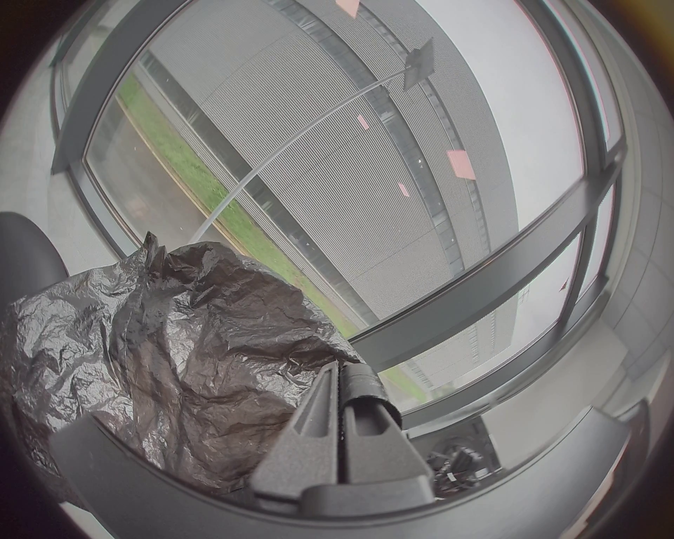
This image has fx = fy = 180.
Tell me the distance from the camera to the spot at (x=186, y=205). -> 44.8 cm.
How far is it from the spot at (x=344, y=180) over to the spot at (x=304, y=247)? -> 22.5 cm.
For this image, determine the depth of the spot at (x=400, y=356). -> 58.8 cm.
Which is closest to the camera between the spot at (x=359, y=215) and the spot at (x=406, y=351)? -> The spot at (x=359, y=215).
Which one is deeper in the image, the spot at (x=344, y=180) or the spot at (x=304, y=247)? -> The spot at (x=304, y=247).
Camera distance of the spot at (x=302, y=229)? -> 51.2 cm.
